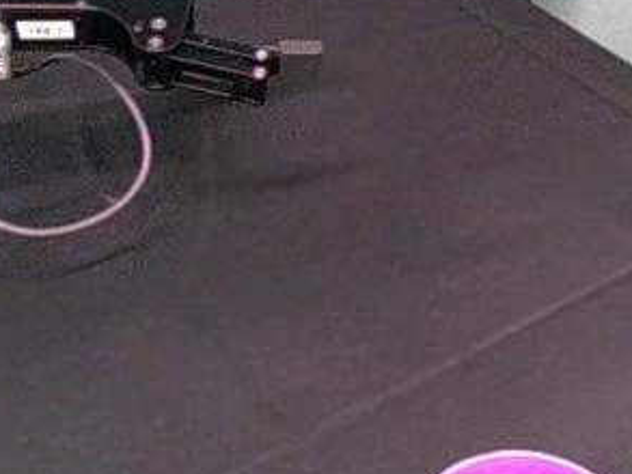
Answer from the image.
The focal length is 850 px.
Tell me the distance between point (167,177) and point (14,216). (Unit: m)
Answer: 0.077 metres
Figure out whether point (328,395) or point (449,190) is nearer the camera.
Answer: point (328,395)
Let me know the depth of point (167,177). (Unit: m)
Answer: 0.477 metres
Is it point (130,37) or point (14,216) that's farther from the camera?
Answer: point (14,216)
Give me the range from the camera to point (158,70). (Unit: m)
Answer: 0.369 metres
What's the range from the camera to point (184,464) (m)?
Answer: 0.335 metres
